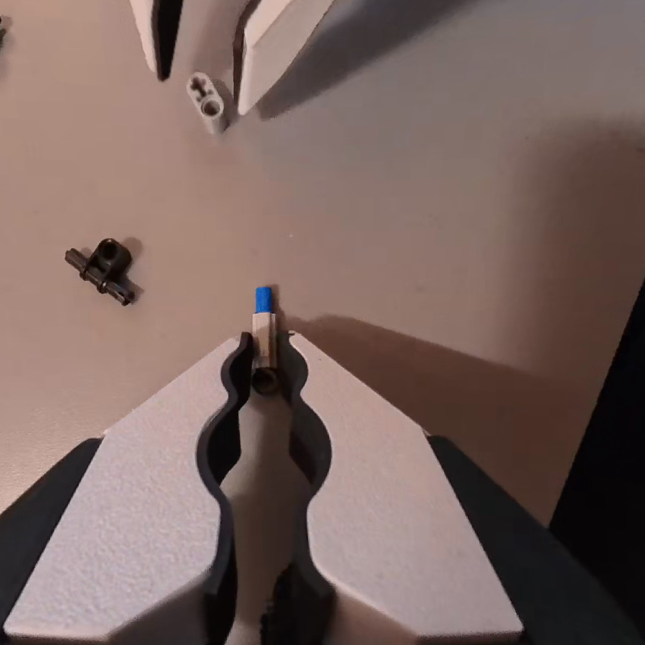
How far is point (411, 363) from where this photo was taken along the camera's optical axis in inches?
6.09

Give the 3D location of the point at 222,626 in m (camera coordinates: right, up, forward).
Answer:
(-0.015, -0.046, 0.071)

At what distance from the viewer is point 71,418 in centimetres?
14.8

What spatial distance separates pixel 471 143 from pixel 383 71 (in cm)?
3.5

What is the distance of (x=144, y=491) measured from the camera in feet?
0.254

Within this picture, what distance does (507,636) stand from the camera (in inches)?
2.41

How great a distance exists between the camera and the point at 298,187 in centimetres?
16.4

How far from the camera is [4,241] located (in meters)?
0.158

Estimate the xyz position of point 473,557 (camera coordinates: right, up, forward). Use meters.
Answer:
(0.021, -0.033, 0.071)

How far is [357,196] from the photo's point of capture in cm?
16.4

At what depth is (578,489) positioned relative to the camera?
0.491 feet

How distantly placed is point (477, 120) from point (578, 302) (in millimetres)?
61

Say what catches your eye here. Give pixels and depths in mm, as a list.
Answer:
- black T-shaped connector (104,269): 152 mm

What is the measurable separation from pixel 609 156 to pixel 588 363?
0.061 m
